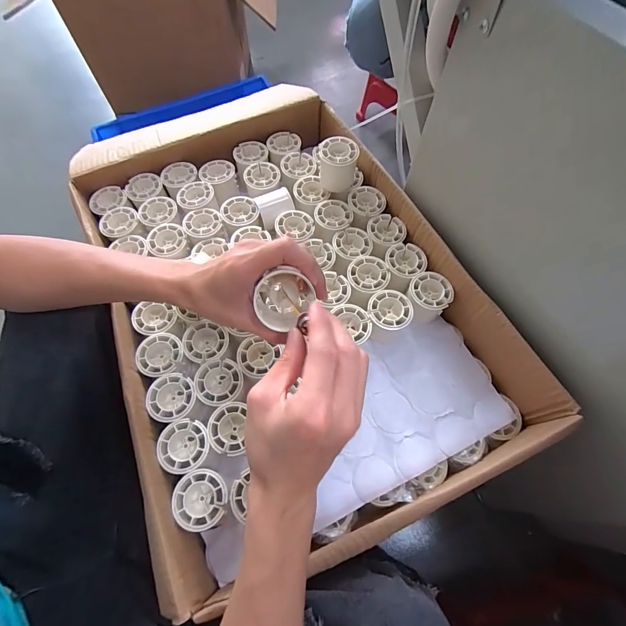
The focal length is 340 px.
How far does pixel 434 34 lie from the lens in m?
0.347

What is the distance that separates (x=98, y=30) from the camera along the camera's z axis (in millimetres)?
1097

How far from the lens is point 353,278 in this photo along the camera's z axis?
1.488 ft

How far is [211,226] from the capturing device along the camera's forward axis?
48.2cm

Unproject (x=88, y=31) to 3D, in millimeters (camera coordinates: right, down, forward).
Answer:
(-723, -901, 1100)

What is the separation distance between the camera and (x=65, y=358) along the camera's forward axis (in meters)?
0.370

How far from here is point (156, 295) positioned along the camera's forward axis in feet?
1.069

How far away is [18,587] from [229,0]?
140.2cm

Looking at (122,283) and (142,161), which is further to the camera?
(142,161)

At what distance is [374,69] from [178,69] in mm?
874

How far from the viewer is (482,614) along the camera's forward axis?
0.520 meters

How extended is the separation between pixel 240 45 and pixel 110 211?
1049mm

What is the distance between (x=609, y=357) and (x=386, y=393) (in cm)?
23.7

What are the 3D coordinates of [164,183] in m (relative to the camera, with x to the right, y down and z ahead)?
(-0.228, -0.197, 0.522)

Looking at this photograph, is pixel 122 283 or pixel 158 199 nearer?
pixel 122 283

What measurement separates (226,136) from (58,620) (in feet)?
2.084

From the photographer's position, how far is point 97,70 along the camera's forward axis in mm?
1232

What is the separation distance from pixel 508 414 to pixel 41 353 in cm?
54.7

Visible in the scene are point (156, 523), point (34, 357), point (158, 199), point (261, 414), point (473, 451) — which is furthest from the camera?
point (158, 199)

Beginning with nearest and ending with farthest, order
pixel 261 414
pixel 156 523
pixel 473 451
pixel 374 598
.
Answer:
pixel 261 414 < pixel 374 598 < pixel 156 523 < pixel 473 451

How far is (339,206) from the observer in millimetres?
509

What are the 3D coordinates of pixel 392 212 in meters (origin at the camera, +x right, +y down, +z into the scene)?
(0.115, -0.146, 0.503)
